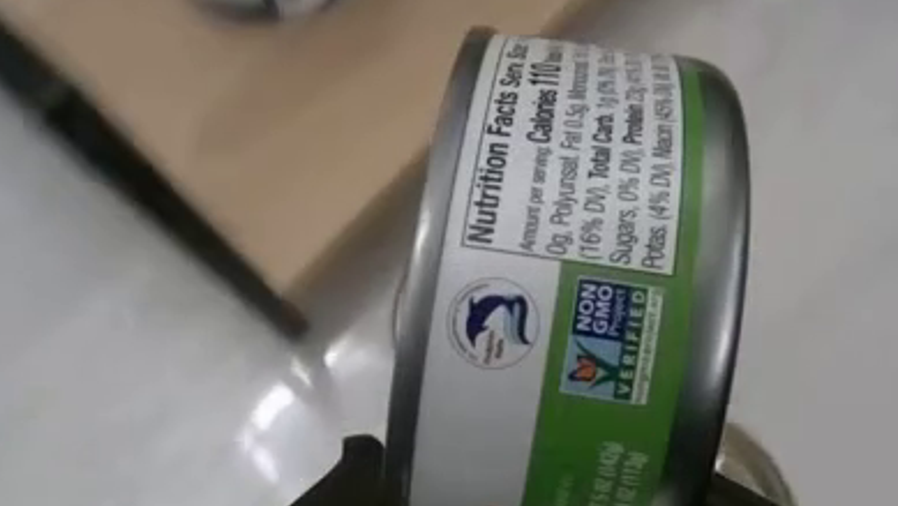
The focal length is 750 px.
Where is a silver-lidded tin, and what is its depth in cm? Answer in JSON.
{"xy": [571, 313], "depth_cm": 7.7}
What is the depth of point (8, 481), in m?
0.289
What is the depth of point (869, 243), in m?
0.319
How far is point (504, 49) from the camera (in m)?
0.091
